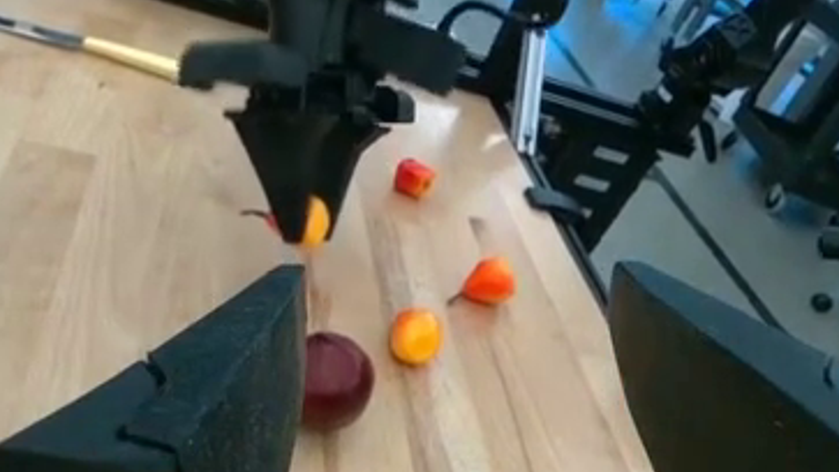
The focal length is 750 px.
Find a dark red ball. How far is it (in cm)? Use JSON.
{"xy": [340, 369], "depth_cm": 35.5}
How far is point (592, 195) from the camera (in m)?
0.938
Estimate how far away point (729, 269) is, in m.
2.857
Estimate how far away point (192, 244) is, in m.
0.451
